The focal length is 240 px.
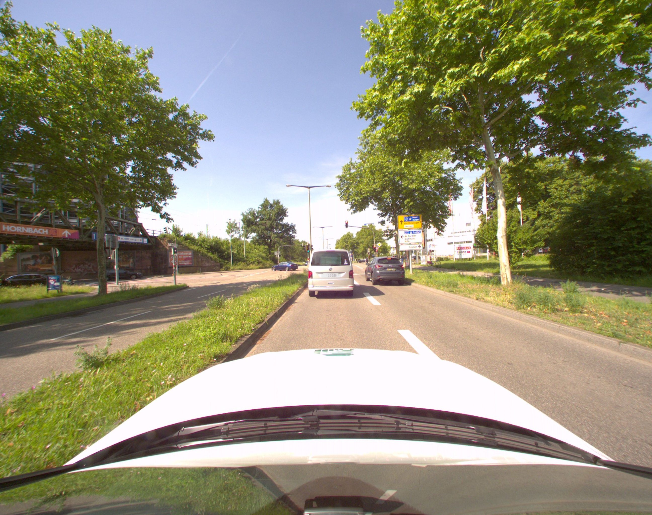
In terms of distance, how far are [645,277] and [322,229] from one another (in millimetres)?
57223

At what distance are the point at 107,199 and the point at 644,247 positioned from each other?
992 inches

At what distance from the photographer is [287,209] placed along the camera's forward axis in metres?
79.8

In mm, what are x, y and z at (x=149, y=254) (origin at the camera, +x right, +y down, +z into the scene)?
(-30301, -264, 40796)

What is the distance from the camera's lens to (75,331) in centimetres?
633

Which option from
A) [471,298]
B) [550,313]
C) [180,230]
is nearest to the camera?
[550,313]

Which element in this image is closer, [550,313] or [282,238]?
[550,313]

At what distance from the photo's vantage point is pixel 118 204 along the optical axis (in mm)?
15804

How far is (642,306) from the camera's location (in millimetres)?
6009

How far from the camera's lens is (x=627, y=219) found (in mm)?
10642

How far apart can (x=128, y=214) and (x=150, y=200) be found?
1.58 metres

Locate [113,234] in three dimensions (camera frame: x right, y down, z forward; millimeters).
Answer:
(-30710, -2979, 34501)

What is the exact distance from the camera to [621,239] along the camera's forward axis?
34.5 feet

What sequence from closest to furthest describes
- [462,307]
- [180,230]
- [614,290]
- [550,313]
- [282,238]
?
[550,313] → [462,307] → [614,290] → [180,230] → [282,238]

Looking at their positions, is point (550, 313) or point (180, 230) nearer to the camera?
point (550, 313)

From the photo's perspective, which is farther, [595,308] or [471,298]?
[471,298]

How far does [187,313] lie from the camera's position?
300 inches

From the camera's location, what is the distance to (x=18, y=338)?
19.3 feet

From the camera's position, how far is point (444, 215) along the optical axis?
64.2ft

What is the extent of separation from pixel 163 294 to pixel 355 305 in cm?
1223

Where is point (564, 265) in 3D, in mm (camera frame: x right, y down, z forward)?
(13333, 519, 13921)

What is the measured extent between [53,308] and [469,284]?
18.0 metres

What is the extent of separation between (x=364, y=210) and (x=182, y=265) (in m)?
36.1
